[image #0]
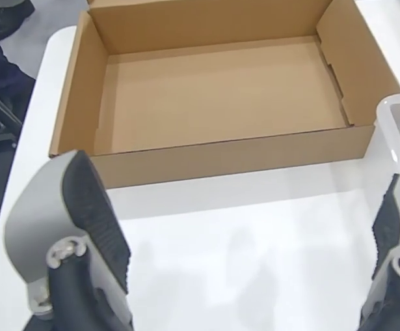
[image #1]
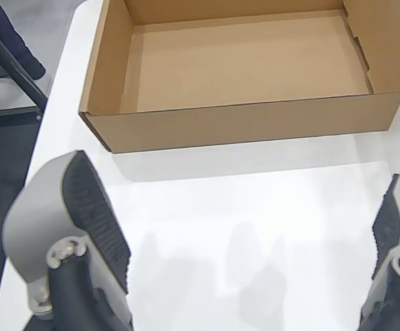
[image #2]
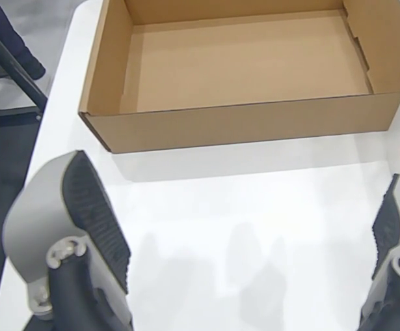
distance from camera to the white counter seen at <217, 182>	29.9 cm
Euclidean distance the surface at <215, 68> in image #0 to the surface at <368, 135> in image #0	20.5 cm
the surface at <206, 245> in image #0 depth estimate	28.6 cm
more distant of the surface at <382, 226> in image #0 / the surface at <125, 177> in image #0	The surface at <125, 177> in image #0
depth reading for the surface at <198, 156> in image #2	31.5 cm
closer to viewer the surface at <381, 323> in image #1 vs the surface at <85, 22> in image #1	The surface at <381, 323> in image #1
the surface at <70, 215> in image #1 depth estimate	9.2 cm
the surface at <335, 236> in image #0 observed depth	27.7 cm
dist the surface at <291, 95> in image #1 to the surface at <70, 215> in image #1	29.8 cm
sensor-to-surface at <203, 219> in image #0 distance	29.8 cm
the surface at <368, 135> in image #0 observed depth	27.5 cm
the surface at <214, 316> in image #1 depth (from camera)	25.0 cm
